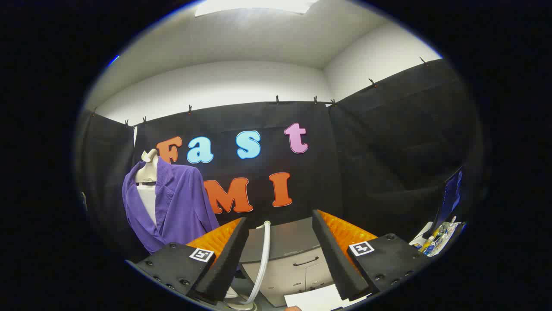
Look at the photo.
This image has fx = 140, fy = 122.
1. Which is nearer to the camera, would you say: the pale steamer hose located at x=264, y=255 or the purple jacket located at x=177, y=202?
The purple jacket is in front.
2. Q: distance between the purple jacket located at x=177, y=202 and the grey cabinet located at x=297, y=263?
Estimated: 0.52 m.
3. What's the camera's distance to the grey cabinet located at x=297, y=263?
I'd estimate 0.42 m.
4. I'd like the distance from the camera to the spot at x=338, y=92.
1.71 m.
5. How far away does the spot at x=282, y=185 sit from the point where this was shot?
Close to 1.10 m.
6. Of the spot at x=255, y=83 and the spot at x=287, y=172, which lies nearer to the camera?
The closer one is the spot at x=287, y=172.
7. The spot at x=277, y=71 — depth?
Roughly 1.67 m from the viewpoint.
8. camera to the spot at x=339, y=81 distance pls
Approximately 1.65 m.
